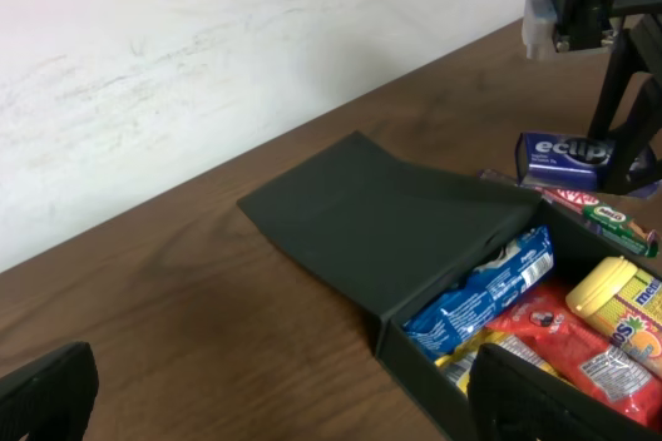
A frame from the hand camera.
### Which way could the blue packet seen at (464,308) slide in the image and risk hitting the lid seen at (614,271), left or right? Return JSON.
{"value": "right"}

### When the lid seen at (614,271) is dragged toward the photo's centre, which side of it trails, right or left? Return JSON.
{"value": "right"}

